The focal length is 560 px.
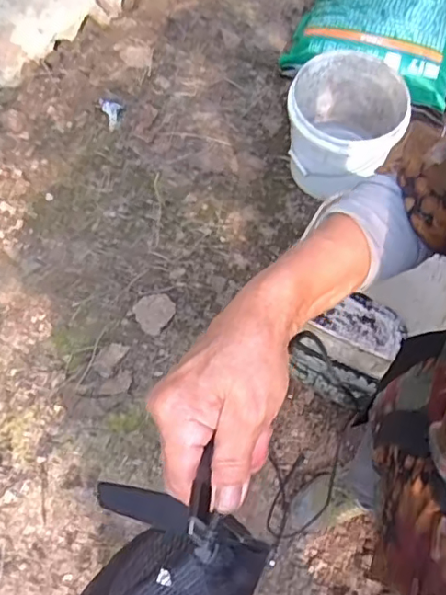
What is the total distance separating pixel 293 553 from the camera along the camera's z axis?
1.166 m

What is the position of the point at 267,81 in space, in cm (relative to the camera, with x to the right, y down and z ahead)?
(12.5, -60.6, 155.9)

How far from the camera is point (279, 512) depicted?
1.154 meters

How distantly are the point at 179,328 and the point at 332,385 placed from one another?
0.394m

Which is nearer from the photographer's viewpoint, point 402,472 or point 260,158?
point 402,472

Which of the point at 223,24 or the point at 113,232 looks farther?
the point at 223,24

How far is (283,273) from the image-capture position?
0.315m

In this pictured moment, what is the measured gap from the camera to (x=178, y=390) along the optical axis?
0.285 meters

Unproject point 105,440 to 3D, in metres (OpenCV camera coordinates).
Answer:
(-0.244, 0.300, 1.238)

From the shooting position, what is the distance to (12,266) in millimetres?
1425

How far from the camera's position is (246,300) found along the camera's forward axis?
30.7 cm

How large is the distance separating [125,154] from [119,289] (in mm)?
382

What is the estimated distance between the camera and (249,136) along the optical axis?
4.911ft

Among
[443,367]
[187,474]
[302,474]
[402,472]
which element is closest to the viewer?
[187,474]

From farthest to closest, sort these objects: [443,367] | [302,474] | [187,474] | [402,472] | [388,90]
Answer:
[388,90] > [302,474] > [402,472] > [443,367] > [187,474]

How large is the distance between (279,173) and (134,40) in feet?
1.919

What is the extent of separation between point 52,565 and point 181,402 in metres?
1.052

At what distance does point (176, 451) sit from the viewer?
28.5 cm

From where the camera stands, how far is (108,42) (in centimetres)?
162.5

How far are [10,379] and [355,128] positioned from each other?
1044 mm

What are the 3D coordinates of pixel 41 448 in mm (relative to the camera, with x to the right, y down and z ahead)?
(-377, 317, 1254)

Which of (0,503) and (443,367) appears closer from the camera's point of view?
(443,367)

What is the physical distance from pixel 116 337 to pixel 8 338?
0.261 m
